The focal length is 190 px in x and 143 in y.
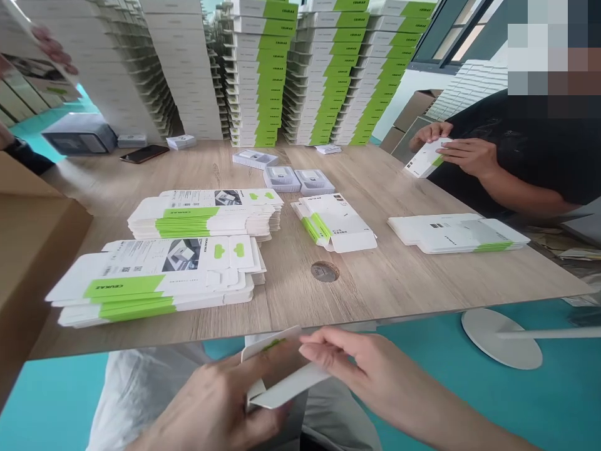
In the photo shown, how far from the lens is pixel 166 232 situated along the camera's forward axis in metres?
0.292

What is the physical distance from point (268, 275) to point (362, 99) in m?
0.857

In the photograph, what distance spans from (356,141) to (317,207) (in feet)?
2.202

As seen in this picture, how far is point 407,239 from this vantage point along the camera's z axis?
1.562 ft

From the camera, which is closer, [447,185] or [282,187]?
[282,187]

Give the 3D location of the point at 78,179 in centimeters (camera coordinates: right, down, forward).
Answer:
(-62.6, -17.3, 44.3)

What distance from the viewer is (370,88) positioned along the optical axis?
0.702 meters

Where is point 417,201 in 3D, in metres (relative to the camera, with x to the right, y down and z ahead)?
(0.322, -0.091, 0.617)

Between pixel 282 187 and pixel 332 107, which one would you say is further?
pixel 332 107

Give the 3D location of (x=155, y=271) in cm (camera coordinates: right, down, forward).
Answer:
(-20.5, 8.6, 24.4)

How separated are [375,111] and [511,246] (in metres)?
0.714

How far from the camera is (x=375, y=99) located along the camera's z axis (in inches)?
29.27

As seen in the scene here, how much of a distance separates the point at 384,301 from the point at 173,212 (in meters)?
0.402

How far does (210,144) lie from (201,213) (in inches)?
23.82

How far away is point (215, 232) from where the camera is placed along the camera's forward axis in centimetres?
31.9

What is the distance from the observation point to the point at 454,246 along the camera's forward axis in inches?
18.34

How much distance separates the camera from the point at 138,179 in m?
0.488

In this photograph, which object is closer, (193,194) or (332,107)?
(193,194)

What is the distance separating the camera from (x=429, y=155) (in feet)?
2.281

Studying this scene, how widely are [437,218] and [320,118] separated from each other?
24.12 inches

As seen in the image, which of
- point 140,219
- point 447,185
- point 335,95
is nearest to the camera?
point 140,219

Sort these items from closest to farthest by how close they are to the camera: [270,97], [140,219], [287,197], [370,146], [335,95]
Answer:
1. [140,219]
2. [287,197]
3. [270,97]
4. [335,95]
5. [370,146]

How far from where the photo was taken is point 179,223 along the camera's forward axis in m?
0.291
